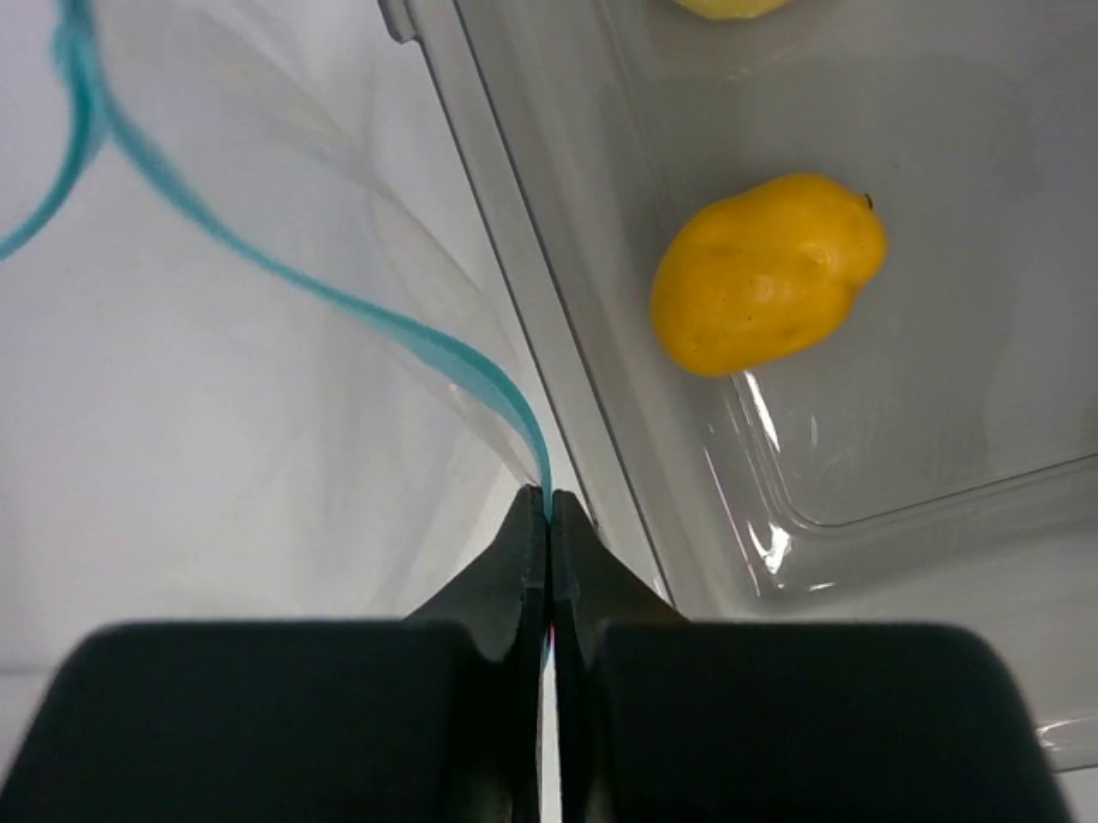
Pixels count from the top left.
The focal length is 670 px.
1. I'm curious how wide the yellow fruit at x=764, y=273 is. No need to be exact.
6 cm
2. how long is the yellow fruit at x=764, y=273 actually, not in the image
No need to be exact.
9 cm
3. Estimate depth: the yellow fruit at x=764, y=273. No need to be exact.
25 cm
